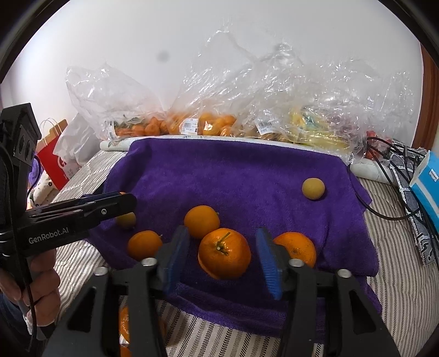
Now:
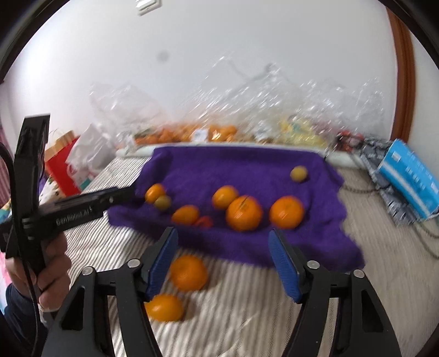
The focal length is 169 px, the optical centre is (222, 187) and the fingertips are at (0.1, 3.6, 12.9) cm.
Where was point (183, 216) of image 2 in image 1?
[142, 244]
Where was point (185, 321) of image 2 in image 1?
out of view
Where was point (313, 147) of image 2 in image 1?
[333, 149]
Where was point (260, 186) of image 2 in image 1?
[259, 200]
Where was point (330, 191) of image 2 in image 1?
[354, 217]
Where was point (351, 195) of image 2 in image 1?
[376, 220]
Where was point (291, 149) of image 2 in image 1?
[304, 149]
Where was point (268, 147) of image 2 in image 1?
[274, 144]
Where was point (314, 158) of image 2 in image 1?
[335, 165]
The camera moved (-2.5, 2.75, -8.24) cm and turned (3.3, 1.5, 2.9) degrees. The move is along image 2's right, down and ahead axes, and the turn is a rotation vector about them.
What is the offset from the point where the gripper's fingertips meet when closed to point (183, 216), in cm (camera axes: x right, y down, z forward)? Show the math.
Same point in image 1: (142, 244)
Lens distortion: too large to triangulate
Depth by eye ≈ 21.4 cm
Right of the camera = (x - centre x) × depth / focal length = (183 - 222) × 21.4 / 169 = -4.9 cm
Down from the camera = (y - centre y) × depth / focal length = (216 - 187) × 21.4 / 169 = 3.7 cm
Offset = (right, down, depth) - fingertips = (-4.9, 3.7, 21.4) - (0.1, 3.6, 12.9) = (-5.0, 0.1, 8.5) cm
Between the fingers? no
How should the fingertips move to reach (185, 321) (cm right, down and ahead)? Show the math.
Same point in image 1: out of view, so can't triangulate
Depth by eye ≈ 13.3 cm
Right of the camera ≈ -3.9 cm
Down from the camera ≈ 14.2 cm
Offset = (right, down, depth) - fingertips = (-3.9, 14.2, 13.3) - (0.1, 3.6, 12.9) = (-4.0, 10.6, 0.4) cm
Between the fingers? no
